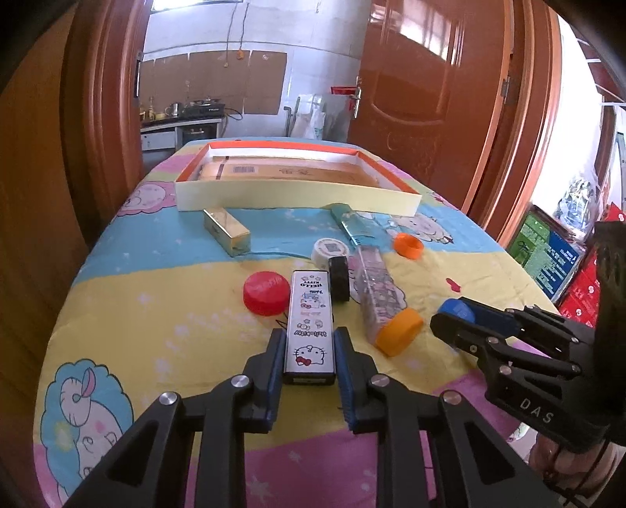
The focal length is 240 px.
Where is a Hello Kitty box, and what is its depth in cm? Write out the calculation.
Pixel: (310, 326)
Opposite edges: (287, 324), (333, 327)
Apparent size = √((333 - 287)² + (327 - 324)²) = 46 px
True size ≈ 2.3 cm
Distance from the camera = focal length × true size / apparent size = 240 × 2.3 / 46 = 12.0 cm
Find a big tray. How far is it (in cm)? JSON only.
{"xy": [294, 195], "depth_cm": 24.8}
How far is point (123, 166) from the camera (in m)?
0.241
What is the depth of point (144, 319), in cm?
12.1
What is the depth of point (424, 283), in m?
0.190
